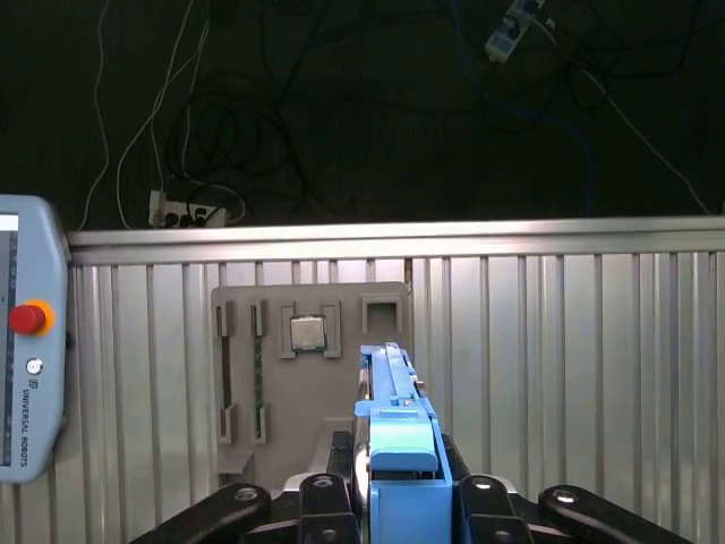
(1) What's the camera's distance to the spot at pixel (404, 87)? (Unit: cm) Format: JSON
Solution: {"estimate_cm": 130.6}
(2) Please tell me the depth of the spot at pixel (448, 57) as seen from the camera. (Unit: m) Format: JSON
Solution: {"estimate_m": 1.301}
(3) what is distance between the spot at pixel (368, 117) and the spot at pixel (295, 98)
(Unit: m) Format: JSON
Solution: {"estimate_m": 0.225}
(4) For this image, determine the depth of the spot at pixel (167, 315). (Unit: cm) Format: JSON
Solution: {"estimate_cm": 48.4}
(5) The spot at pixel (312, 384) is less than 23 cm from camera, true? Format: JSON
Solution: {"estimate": false}
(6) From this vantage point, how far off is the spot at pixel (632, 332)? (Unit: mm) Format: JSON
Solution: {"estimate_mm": 474}
